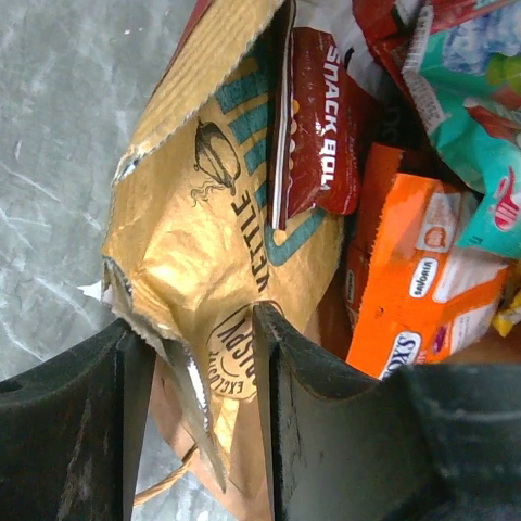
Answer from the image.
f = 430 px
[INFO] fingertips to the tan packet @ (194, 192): 4.0 centimetres
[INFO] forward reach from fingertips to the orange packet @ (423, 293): 4.3 centimetres
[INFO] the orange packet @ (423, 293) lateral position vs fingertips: 10.8 centimetres to the right
